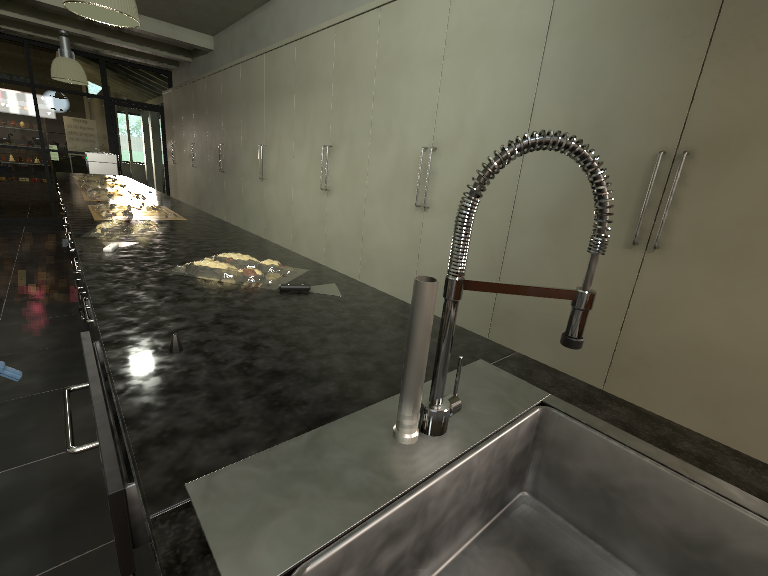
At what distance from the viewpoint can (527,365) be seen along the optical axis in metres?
0.89

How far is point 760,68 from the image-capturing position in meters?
1.11

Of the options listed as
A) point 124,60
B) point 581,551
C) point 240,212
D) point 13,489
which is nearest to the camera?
point 581,551

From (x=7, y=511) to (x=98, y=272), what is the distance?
1.00 meters

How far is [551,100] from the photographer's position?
62.14 inches

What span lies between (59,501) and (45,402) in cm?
79.1

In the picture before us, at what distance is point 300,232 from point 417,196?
1.55 metres

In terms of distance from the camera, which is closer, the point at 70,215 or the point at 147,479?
the point at 147,479

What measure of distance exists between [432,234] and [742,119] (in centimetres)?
134.1

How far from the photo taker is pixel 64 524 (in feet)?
4.40

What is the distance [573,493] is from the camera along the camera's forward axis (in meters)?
0.70

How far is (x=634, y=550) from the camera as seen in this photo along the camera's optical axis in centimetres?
63.1

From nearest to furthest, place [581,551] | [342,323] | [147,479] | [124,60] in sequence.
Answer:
1. [147,479]
2. [581,551]
3. [342,323]
4. [124,60]

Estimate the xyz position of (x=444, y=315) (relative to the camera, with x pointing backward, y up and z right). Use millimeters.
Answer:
(-559, -42, 92)

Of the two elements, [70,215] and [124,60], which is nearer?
[70,215]

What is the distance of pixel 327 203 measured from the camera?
2.98 metres

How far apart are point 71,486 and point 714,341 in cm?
250.2

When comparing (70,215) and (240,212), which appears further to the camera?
(240,212)

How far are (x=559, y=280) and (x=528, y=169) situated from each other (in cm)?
52.8

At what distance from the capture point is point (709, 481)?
566 mm

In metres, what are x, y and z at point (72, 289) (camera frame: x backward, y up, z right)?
(-3.508, -0.014, -2.976)

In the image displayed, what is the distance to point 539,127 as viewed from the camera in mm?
1631

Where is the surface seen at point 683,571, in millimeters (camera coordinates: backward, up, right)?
(-580, -448, 473)
